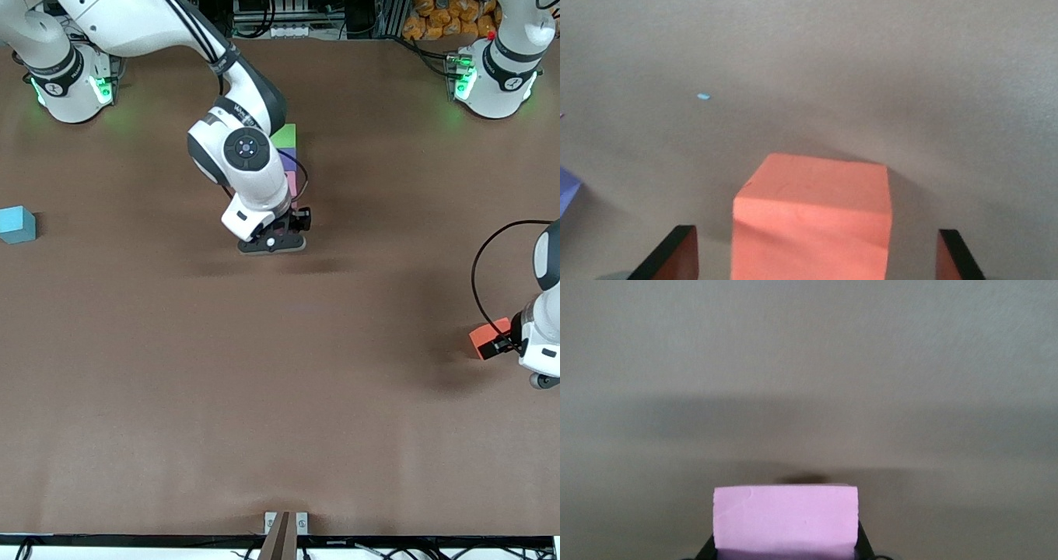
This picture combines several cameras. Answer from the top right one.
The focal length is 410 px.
(1) Please give the horizontal and the vertical move that line up the jaws with the orange block located at (x=809, y=259).
Solution: 0.003 m to the left, then 0.002 m down
